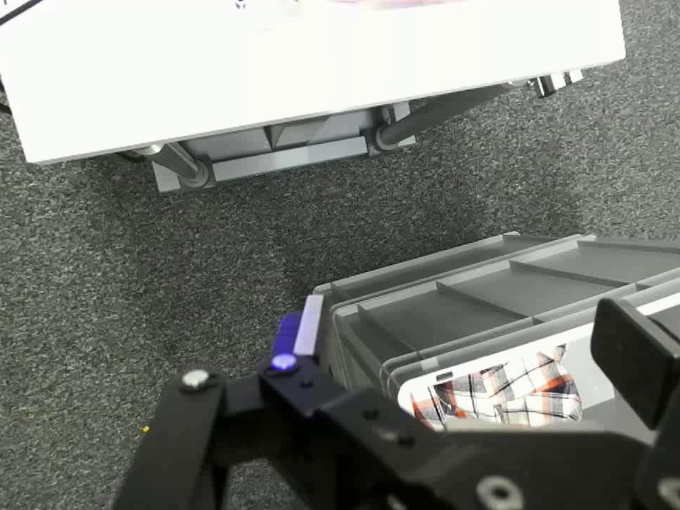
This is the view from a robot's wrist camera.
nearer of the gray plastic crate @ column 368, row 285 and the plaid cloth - the plaid cloth
